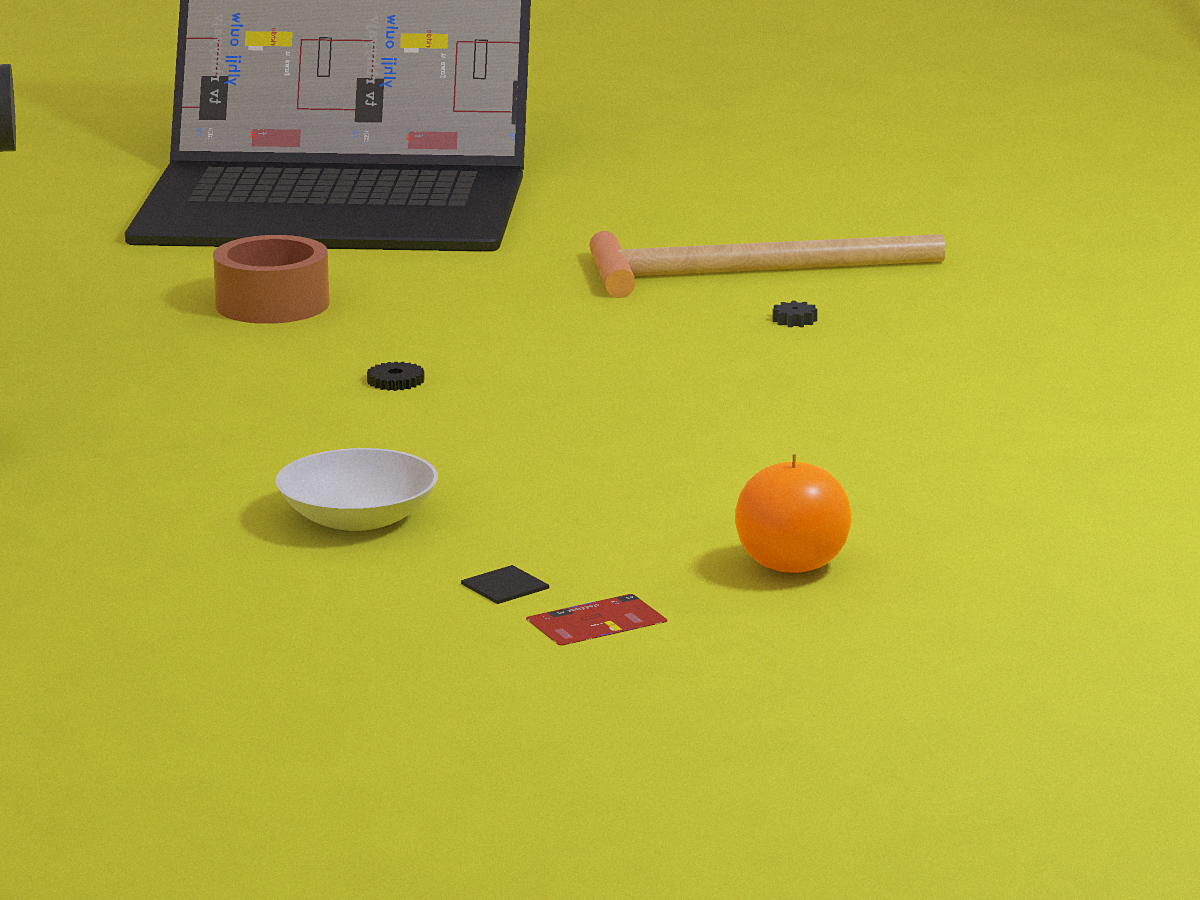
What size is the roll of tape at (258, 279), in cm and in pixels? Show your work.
Actual size ≈ 9.8 cm
Opposite edges: (214, 281), (328, 276)
Size in the image = √((328 − 214)² + (281 − 276)²) = 114 px
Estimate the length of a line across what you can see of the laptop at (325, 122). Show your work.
Actual size ≈ 34.8 cm
Opposite edges: (172, 120), (525, 126)
Size in the image = √((525 − 172)² + (126 − 120)²) = 353 px
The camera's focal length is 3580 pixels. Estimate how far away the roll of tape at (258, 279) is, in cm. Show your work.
Depth = focal length × actual size ÷ size in the image = 3580 × 9.8 ÷ 114 = 307.8 cm
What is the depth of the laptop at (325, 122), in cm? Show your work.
Depth = focal length × actual size ÷ size in the image = 3580 × 34.8 ÷ 353 = 352.9 cm
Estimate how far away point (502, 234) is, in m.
3.30
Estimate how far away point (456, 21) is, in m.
3.52
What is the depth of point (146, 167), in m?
3.53
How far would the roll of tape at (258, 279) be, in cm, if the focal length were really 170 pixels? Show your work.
Depth = focal length × actual size ÷ size in the image = 170 × 9.8 ÷ 114 = 14.6 cm
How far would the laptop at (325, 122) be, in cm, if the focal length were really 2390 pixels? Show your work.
Depth = focal length × actual size ÷ size in the image = 2390 × 34.8 ÷ 353 = 235.6 cm
